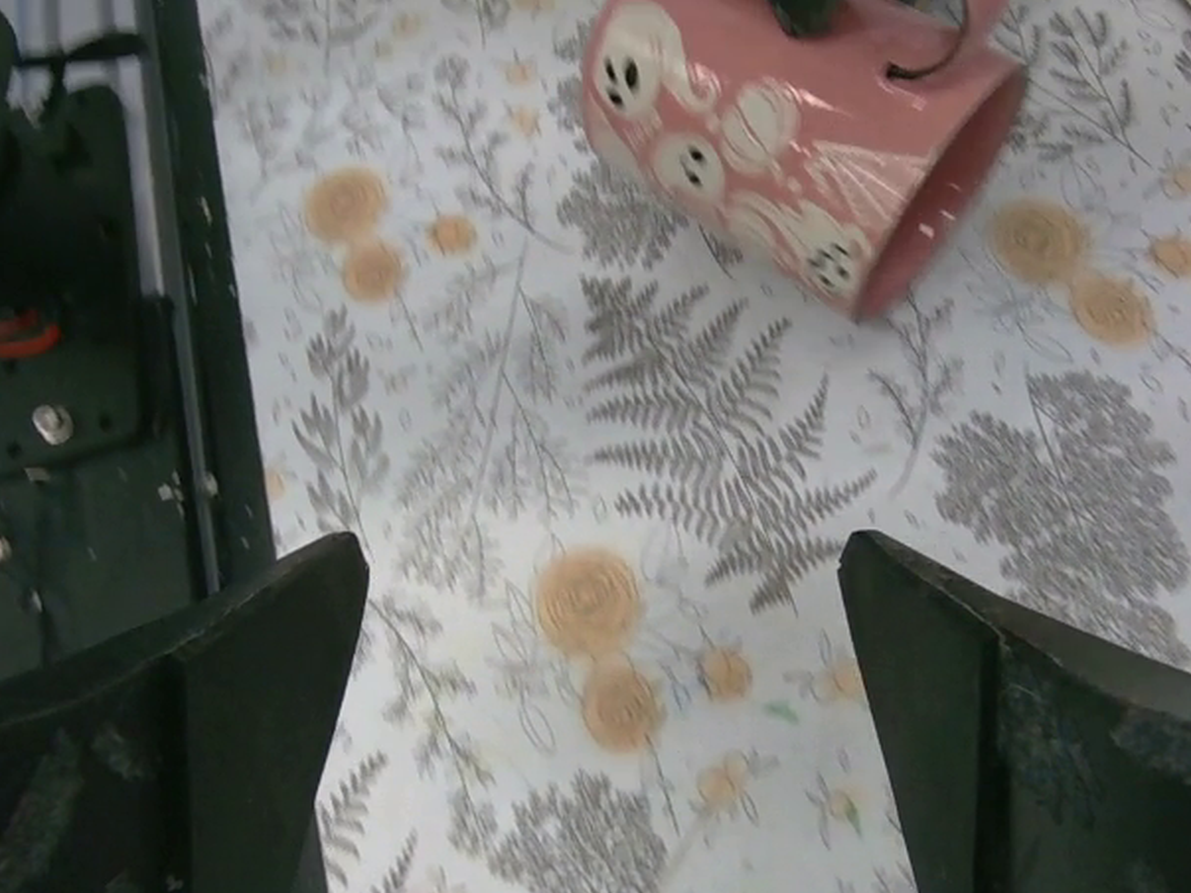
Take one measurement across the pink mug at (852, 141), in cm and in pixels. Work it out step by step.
Actual span ≈ 13.2 cm
Edge pixels: (589, 141), (1002, 141)
Span in pixels = 1002 − 589 = 413 px
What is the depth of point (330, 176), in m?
0.399
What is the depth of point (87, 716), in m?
0.073
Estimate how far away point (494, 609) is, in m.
0.323
